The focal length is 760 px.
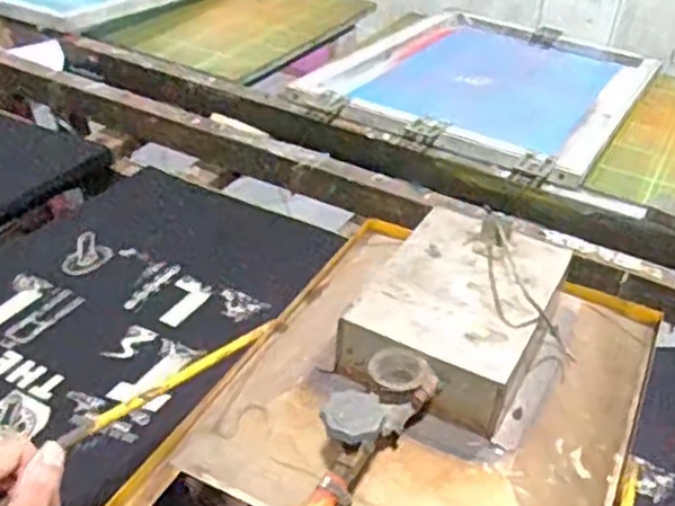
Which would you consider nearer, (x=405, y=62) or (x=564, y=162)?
(x=564, y=162)

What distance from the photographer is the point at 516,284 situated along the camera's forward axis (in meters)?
0.674

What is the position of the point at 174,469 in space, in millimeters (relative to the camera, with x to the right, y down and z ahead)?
(-139, 184, 656)

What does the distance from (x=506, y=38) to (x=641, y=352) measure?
1.046 meters

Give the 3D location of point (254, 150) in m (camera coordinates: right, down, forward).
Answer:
(-0.130, -0.161, 1.202)

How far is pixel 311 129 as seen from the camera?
1273mm

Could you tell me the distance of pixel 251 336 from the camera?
779mm

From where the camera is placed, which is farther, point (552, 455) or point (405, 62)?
point (405, 62)

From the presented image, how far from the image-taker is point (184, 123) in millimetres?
1251

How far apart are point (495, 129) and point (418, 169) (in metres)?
0.234

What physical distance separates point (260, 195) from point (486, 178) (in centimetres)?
34.0

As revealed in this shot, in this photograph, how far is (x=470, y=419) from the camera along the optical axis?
0.611m

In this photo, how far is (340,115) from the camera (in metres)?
1.266

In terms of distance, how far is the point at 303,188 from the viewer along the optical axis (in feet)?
3.740

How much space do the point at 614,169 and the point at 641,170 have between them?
0.045m

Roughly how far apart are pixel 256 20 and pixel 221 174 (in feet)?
2.166

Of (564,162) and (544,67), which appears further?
(544,67)

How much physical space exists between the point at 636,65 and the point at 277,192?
2.893 feet

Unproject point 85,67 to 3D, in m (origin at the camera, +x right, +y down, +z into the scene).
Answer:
(-0.466, -0.344, 1.431)

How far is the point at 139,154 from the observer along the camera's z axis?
1265 mm

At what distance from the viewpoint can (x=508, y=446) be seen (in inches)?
24.55

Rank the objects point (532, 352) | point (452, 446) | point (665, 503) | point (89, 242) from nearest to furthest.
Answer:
point (452, 446) → point (532, 352) → point (665, 503) → point (89, 242)

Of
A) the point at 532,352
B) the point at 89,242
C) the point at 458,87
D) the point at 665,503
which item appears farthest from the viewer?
the point at 458,87
